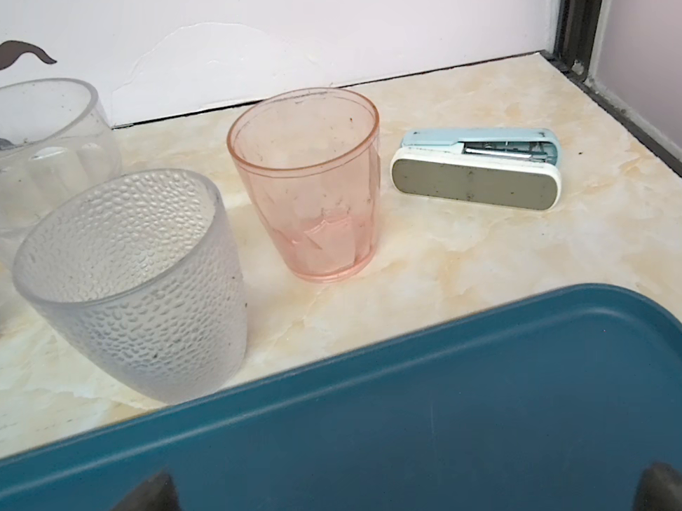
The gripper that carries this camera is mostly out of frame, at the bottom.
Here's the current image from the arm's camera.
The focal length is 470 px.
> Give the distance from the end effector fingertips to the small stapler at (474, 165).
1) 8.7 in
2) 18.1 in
1
